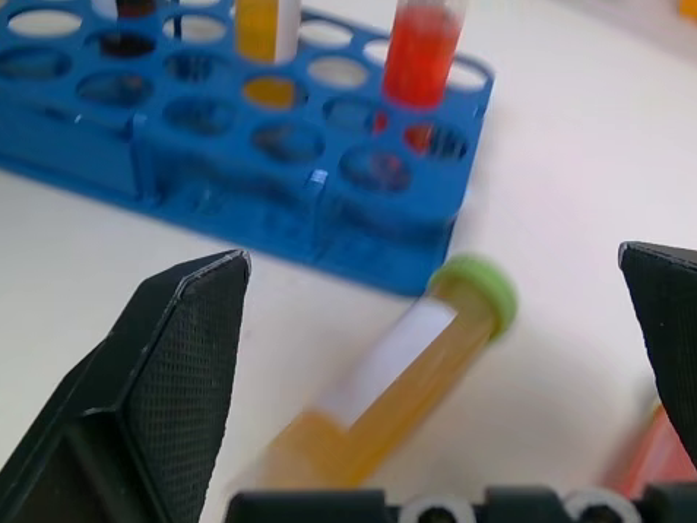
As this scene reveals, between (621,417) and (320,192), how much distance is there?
0.14 metres

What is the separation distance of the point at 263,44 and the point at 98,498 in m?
0.22

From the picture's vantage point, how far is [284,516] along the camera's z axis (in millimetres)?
52

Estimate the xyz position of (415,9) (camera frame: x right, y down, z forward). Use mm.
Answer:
(27, -100, 226)

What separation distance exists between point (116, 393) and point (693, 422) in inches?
2.97

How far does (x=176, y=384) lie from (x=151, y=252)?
170 millimetres

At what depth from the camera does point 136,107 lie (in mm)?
234

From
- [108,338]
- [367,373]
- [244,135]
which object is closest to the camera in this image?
[108,338]

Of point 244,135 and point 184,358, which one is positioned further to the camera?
point 244,135

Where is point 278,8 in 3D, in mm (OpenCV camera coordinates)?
(-29, -105, 240)

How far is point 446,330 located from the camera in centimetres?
18.4

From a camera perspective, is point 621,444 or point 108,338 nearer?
point 108,338

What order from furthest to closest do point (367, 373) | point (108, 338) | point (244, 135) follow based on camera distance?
point (244, 135) > point (367, 373) > point (108, 338)

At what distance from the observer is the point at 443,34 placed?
22.8cm

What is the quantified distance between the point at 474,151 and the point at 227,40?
12.3cm

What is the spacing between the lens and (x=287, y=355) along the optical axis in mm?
209

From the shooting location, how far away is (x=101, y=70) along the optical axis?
0.23 meters

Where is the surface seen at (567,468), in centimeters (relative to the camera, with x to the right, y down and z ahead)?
(7.4, 7.0, 18.9)

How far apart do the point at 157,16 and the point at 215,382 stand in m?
0.23

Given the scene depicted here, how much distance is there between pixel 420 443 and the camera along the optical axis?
19.1 cm

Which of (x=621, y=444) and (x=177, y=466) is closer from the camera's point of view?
(x=177, y=466)

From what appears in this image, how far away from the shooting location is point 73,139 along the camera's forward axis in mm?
222

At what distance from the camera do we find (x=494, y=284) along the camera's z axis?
0.20 metres
